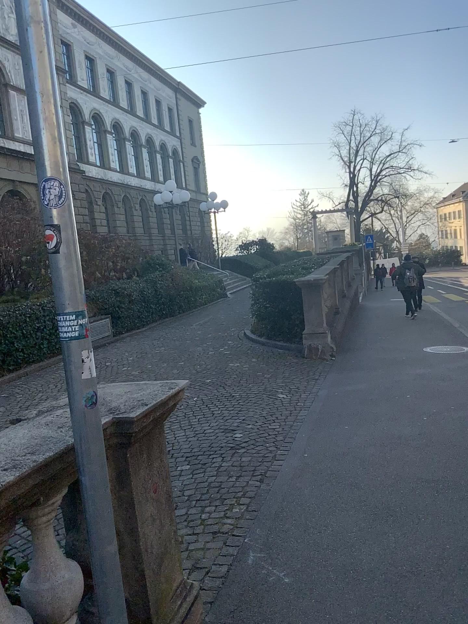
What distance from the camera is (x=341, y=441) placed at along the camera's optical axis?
4422mm

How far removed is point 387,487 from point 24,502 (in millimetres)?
2702

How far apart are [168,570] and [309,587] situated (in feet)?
2.52

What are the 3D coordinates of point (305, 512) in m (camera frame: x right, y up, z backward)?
(0.45, -1.29, -3.24)

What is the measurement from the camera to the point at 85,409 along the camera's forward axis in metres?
1.35

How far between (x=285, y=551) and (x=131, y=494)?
1.27m

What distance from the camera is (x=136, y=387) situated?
2.08 metres

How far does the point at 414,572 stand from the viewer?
2.53 metres

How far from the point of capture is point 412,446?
13.8ft

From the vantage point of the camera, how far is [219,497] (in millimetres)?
3611

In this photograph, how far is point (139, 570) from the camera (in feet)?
6.55

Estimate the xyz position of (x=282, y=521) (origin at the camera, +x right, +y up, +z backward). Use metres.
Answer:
(0.30, -1.31, -3.14)

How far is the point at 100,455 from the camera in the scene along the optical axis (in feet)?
4.59

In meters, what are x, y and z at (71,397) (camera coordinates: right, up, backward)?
(-0.41, -0.23, -1.32)

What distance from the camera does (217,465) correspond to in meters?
4.22

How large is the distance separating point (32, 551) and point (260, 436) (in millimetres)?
3273
